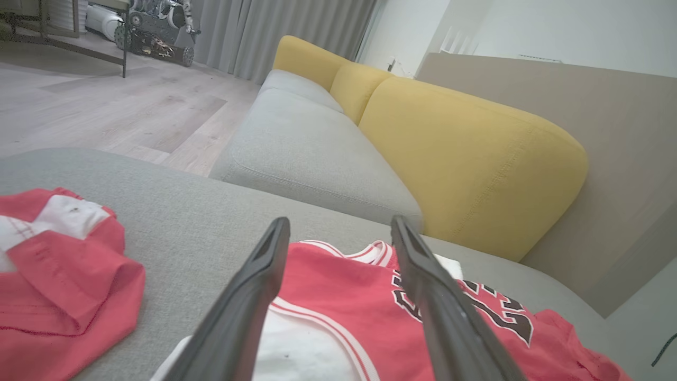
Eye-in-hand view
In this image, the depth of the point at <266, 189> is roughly 0.560 m.
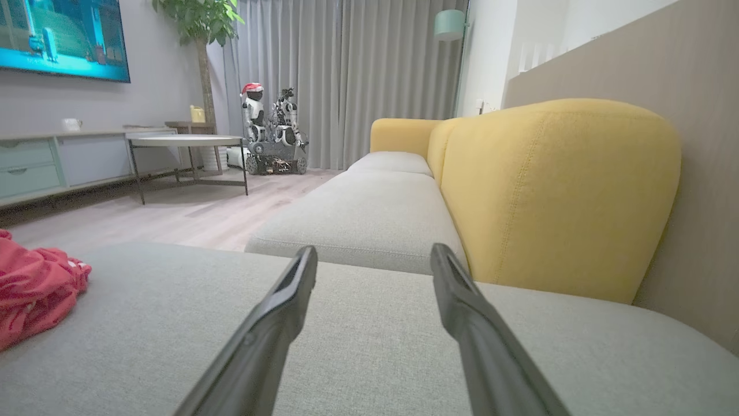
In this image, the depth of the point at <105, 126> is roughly 2.260 m.
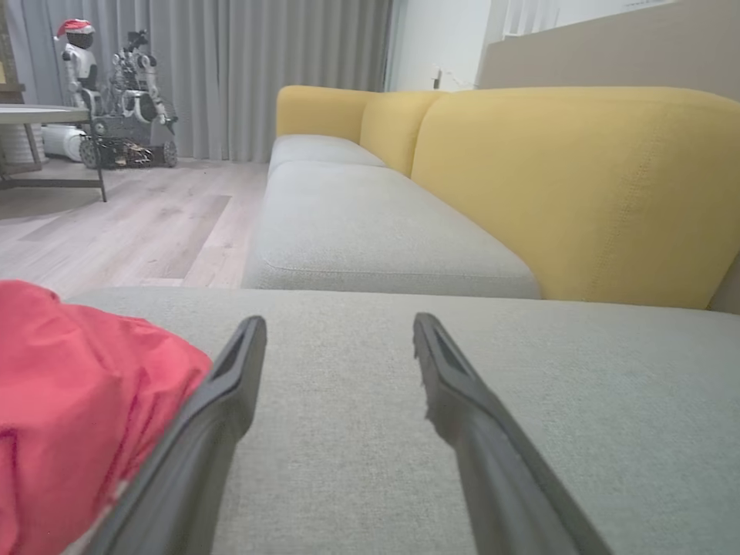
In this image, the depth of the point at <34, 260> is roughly 1.207 m.
